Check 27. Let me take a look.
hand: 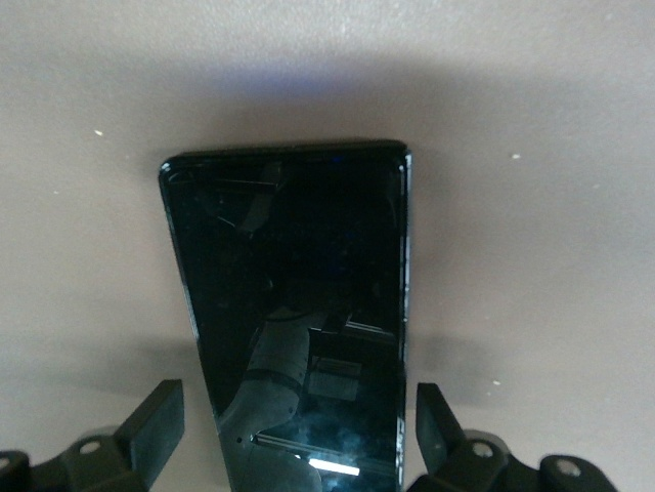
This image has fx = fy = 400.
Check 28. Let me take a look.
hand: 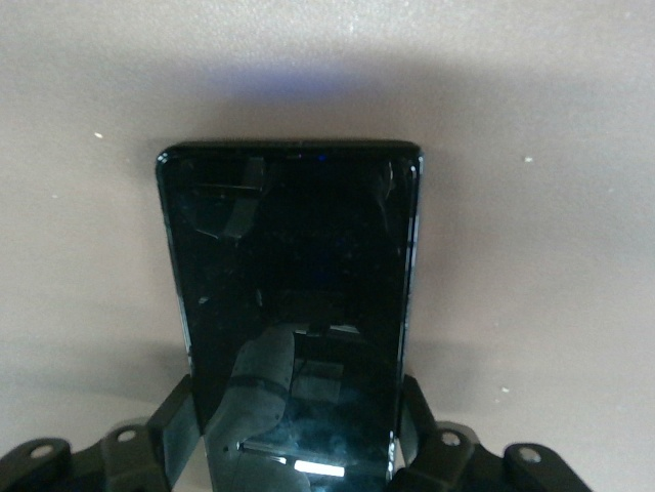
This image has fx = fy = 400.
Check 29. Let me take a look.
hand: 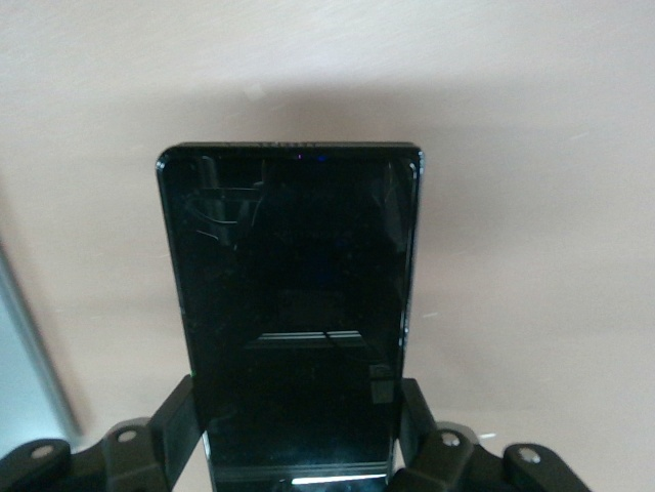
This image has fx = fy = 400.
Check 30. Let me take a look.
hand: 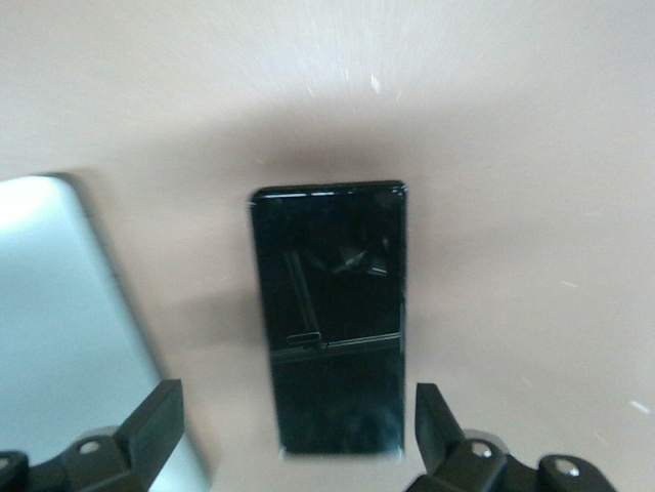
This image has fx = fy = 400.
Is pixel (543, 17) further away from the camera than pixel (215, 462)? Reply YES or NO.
NO

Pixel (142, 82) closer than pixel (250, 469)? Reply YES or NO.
YES

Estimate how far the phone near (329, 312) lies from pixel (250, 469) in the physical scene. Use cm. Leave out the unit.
13.5

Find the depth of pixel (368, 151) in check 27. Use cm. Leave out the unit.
10.7

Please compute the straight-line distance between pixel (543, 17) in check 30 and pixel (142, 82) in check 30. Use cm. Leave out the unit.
16.7

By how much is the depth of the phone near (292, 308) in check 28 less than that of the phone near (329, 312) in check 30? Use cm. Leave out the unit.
6.7

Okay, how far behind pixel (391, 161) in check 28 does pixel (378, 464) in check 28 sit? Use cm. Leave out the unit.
3.7

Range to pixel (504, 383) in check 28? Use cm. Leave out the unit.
14.6

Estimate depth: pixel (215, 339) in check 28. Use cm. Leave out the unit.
12.4

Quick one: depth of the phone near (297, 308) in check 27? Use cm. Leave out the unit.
12.6

